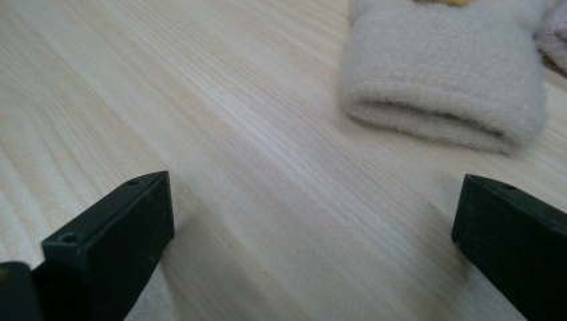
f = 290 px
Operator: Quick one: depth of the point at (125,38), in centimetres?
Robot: Around 14.0cm
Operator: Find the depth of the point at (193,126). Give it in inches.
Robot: Around 4.6in
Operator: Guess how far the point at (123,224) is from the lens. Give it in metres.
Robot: Around 0.061m
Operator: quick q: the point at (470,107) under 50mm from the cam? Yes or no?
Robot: No
